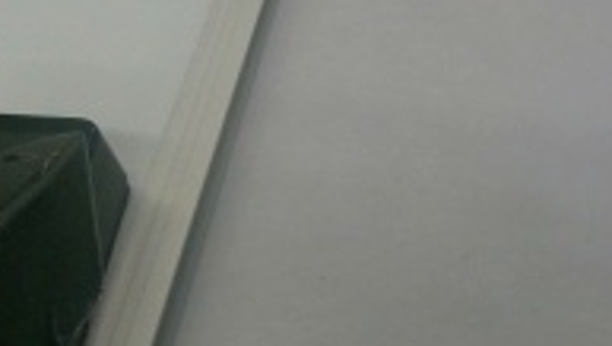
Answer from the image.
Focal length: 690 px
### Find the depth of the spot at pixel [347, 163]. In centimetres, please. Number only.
20.8

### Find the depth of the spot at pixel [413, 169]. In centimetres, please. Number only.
20.6

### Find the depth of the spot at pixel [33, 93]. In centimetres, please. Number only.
22.0

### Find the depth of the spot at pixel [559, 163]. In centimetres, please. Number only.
20.4

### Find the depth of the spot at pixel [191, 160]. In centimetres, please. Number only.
19.7

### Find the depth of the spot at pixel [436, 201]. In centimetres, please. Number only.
19.9

